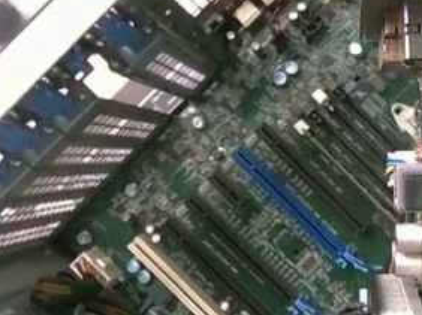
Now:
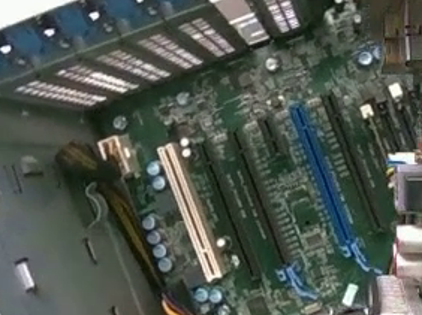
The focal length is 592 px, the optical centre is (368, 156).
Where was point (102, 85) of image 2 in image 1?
[47, 213]
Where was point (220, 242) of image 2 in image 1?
[224, 305]
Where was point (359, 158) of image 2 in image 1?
[317, 172]
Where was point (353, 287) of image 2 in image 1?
[364, 291]
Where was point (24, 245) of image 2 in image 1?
out of view
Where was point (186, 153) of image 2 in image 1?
[155, 238]
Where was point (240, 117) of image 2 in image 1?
[191, 183]
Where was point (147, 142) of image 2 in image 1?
[117, 244]
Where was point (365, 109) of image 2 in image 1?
[299, 125]
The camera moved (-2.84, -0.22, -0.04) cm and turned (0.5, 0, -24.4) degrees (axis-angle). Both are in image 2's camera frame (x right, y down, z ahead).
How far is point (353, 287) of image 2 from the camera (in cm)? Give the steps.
Same point in image 1: (364, 291)
Lens distortion: small
Without the rotation = (364, 291) rotated by (-0.5, 0, 24.4) degrees = (307, 283)
Shift in x = 307 - 353 = -46 px
Pixels from centre = 307 - 368 = -61 px
Depth = (focal length * move right - pixels from centre * move ahead) / shift = (592 * (-2.84) - (-61) * (-0.04)) / (-46) = (-1681.28 - 2.44) / (-46) = -1683.72 / (-46) = 36.6 cm
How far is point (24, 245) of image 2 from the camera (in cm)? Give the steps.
Same point in image 1: out of view, so can't triangulate
Estimated depth ≈ 25.1 cm
